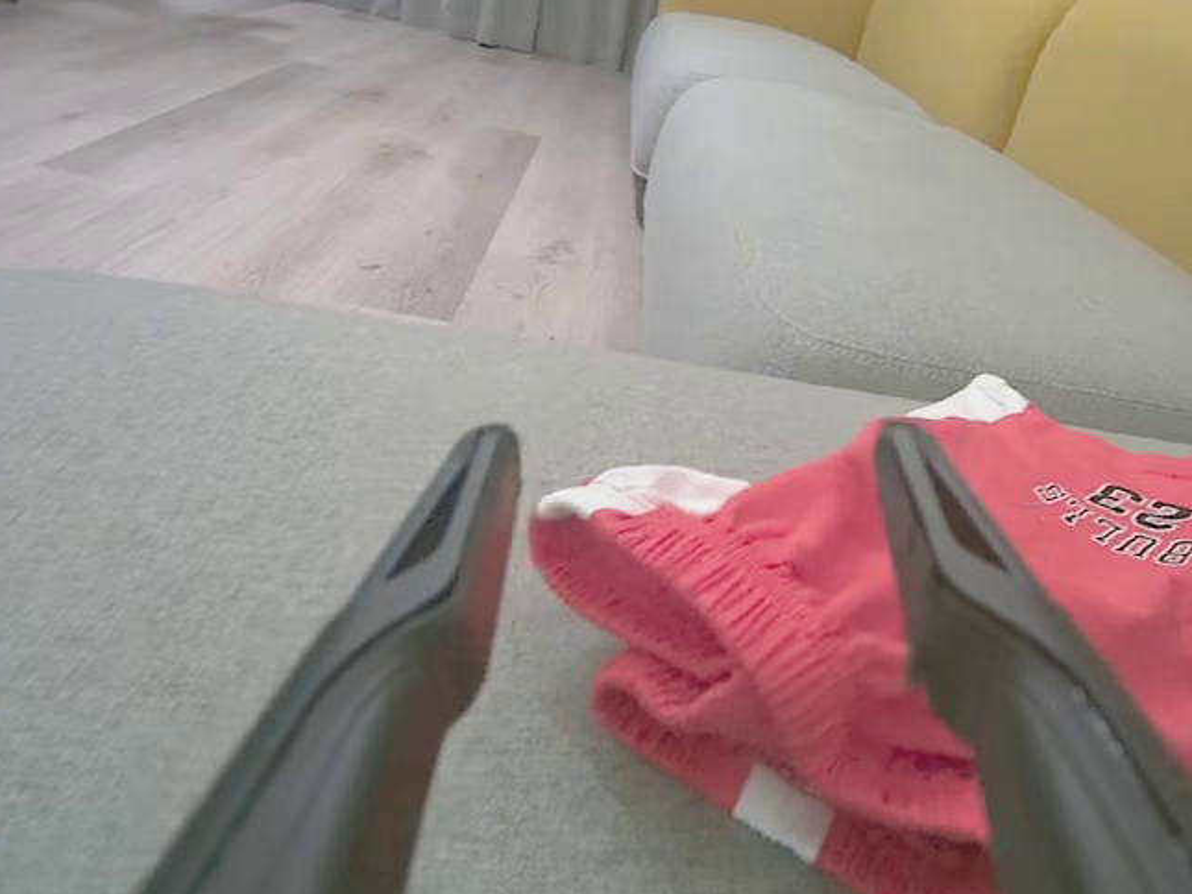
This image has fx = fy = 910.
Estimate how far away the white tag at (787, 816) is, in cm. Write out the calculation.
Physical size ≈ 2.0 cm
Endpoints: (743, 788), (823, 838)
Apparent size = √((823 − 743)² + (838 − 788)²) = 94 px
Depth = focal length × physical size / apparent size = 910 × 2.0 / 94 = 19.4 cm
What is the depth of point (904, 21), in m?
2.27
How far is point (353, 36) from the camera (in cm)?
294.1
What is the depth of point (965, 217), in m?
0.86
